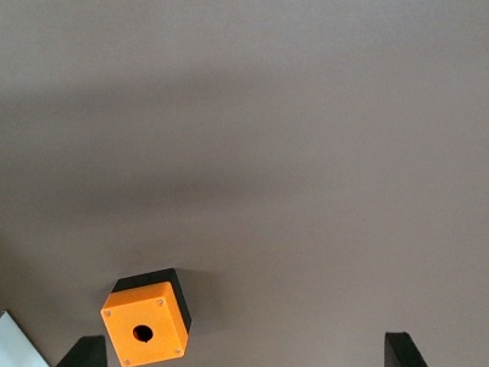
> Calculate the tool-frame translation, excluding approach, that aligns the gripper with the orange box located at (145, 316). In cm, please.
Left: 12.8 centimeters / down: 13.8 centimeters.
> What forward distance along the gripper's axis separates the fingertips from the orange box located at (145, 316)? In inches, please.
13.0 inches.
